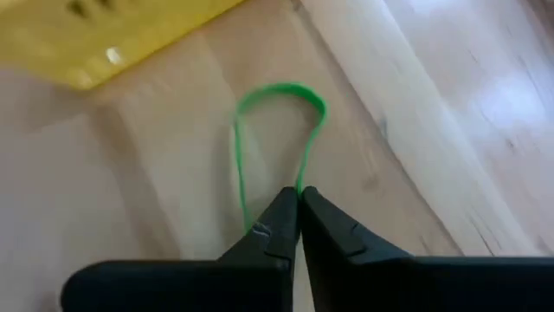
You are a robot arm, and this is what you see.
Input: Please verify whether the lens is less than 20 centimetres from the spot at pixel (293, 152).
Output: Yep
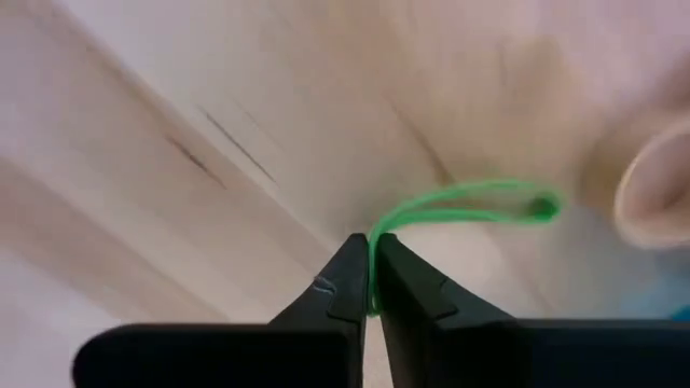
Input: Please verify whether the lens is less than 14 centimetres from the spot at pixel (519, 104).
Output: Yep
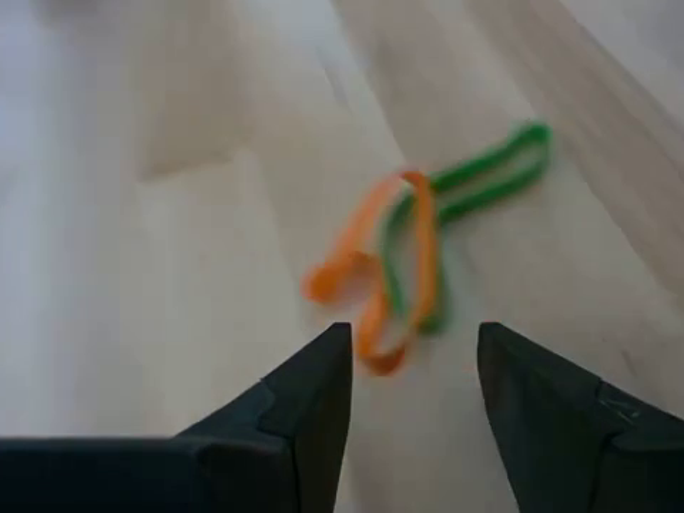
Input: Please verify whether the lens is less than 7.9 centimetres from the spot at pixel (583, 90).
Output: Nope
